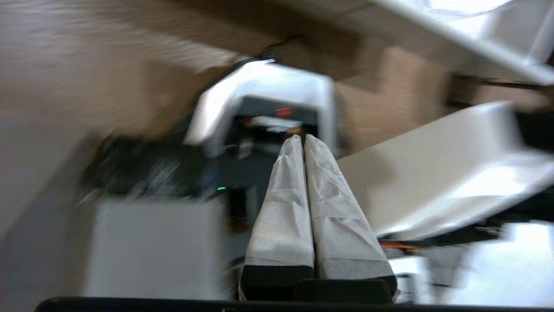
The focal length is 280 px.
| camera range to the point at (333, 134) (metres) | 0.905 |
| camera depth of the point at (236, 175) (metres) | 0.818 |
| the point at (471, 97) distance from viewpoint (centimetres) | 138.8 |
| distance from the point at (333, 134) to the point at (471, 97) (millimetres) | 948 |
